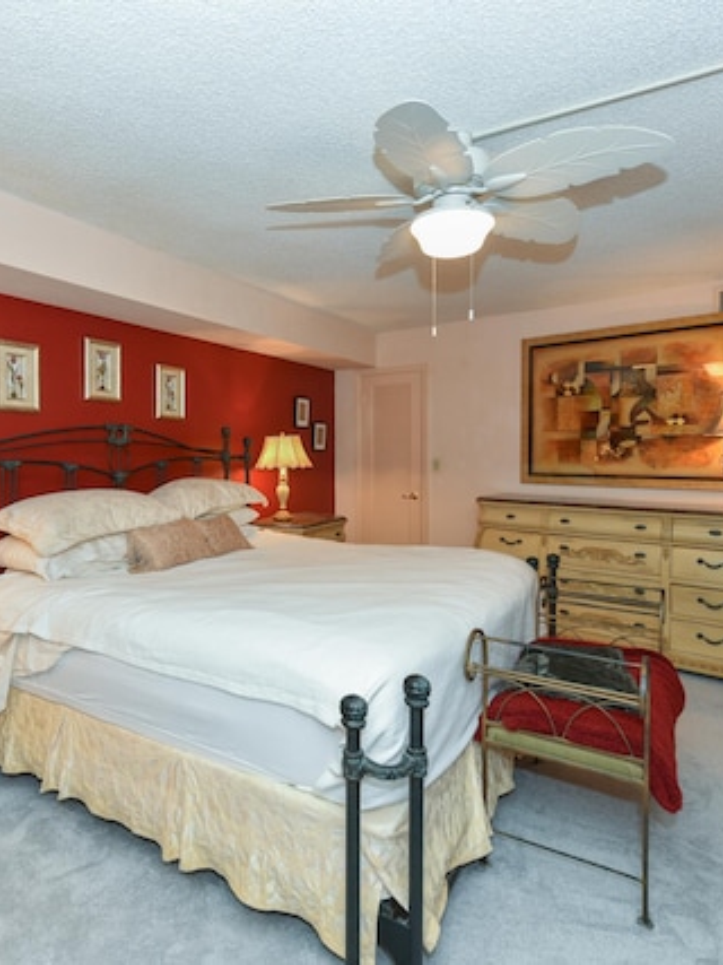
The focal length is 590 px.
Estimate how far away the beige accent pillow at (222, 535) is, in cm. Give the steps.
Edges: (194, 521), (251, 548)
Real size ≈ 36.9 cm
Size in pixels = √((251 - 194)² + (548 - 521)²) = 63 px
Depth = focal length × real size / size in pixels = 590 × 36.9 / 63 = 345.6 cm
